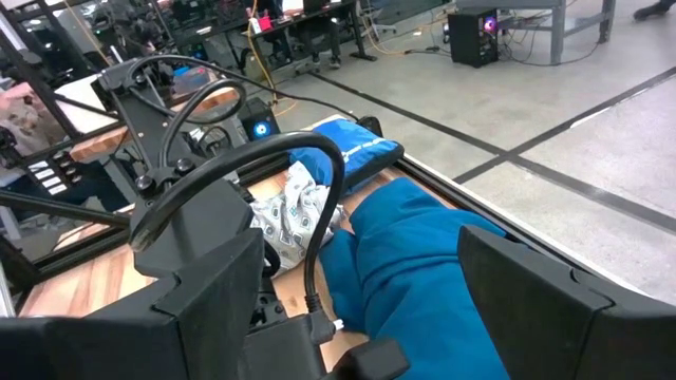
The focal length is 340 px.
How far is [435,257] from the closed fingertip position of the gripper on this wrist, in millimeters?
266

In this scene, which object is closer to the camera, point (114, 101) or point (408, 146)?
point (114, 101)

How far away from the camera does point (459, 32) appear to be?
11.103ft

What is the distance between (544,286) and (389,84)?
3.853 m

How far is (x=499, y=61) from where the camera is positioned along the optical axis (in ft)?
11.120

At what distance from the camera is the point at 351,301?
416 mm

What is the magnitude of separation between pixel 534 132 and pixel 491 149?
31.5 cm

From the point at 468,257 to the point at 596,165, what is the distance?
218.2 centimetres

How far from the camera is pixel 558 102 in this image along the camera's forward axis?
2.445 m

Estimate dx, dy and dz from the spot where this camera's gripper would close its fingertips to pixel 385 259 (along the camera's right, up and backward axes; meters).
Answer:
(0.042, -0.058, -0.267)

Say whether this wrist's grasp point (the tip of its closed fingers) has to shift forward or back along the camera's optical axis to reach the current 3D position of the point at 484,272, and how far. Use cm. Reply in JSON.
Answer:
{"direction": "back", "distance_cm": 1.9}

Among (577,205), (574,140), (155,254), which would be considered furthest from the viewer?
(574,140)

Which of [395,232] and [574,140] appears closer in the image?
[395,232]

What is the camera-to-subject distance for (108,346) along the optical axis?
4.4 cm

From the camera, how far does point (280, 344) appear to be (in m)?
0.173

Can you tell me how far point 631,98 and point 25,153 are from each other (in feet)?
11.255

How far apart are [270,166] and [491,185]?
1520mm

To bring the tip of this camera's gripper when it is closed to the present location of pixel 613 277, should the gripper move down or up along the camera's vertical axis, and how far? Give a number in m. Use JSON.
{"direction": "down", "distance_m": 0.077}

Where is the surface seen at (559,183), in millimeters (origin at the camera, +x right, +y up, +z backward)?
(1166, 33, -1786)

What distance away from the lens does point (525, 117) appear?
7.898 feet

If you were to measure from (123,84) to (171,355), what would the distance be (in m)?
0.364

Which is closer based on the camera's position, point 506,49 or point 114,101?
point 114,101

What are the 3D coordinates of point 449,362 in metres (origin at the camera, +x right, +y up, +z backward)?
(0.092, -0.141, -0.278)

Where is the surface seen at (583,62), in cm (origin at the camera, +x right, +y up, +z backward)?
(206.5, 105.9, -284.3)

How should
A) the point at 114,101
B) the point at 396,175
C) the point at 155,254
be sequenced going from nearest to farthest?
the point at 155,254 < the point at 114,101 < the point at 396,175

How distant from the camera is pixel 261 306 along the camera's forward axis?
234 mm

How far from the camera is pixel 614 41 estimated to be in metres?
3.021
